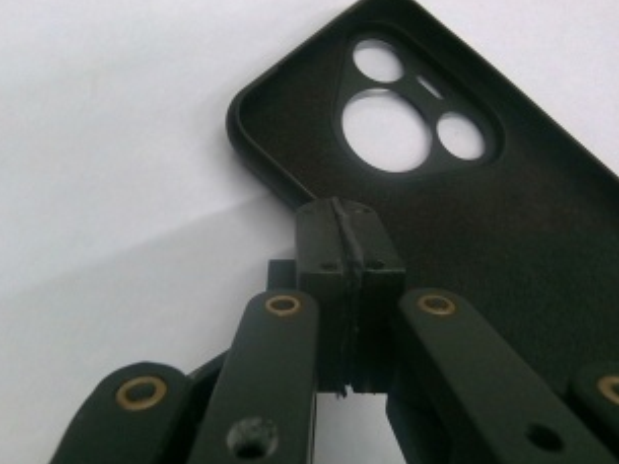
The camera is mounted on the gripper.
Q1. Is it more than 0.2 m from the camera to pixel (67, 270)? Format: JSON
A1. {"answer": false}

Q2. From the camera, how far is pixel (611, 337) in meters? Roughly is fine. Format: JSON
A2. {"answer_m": 0.12}

Q3. I want the one farther from the camera, pixel (504, 292) or pixel (348, 17). Format: JSON
A3. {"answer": "pixel (348, 17)"}

